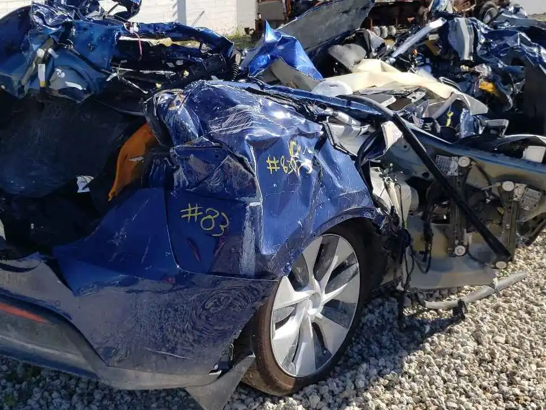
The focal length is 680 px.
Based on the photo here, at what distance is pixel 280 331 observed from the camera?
2858 millimetres

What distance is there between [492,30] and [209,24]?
44.1ft

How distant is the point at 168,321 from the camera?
94.0 inches

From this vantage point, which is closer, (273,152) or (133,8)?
(273,152)

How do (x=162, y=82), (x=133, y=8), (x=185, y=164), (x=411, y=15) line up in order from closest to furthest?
(x=185, y=164), (x=162, y=82), (x=133, y=8), (x=411, y=15)

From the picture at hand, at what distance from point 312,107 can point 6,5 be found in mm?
12291

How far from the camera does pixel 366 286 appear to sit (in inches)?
128

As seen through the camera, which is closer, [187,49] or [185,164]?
[185,164]

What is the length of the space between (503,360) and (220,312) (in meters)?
1.65

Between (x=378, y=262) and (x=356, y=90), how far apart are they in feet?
3.57

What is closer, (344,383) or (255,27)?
(344,383)

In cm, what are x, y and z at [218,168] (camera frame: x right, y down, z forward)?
(-19, -13, 235)

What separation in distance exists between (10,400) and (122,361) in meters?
0.93

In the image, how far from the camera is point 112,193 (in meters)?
2.61

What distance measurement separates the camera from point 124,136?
122 inches

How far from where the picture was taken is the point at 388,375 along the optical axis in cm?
323

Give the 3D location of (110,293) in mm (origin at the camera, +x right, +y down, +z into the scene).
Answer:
(-562, 307, 2319)

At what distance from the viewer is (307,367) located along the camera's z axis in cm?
305

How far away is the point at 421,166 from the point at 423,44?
1767mm

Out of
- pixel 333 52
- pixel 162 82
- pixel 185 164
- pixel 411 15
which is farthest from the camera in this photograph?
pixel 411 15

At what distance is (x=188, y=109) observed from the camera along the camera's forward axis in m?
2.46

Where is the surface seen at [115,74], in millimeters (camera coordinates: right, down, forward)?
(-659, -546, 2804)

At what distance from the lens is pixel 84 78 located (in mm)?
2732
